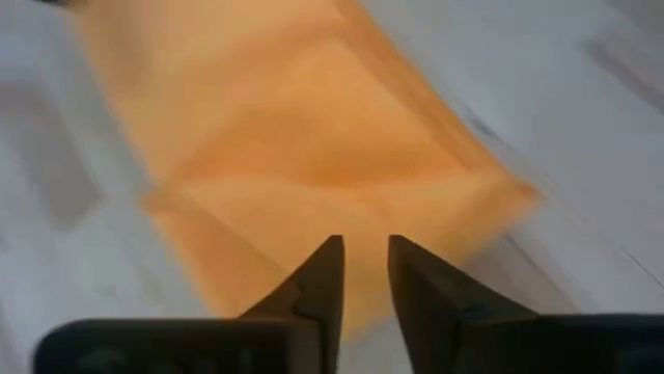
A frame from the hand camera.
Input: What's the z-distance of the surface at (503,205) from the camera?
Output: 147 millimeters.
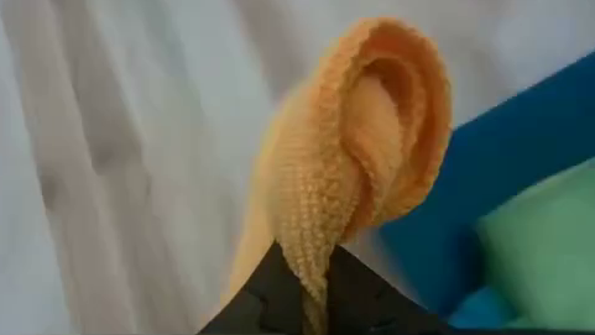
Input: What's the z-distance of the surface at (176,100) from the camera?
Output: 258 millimeters.
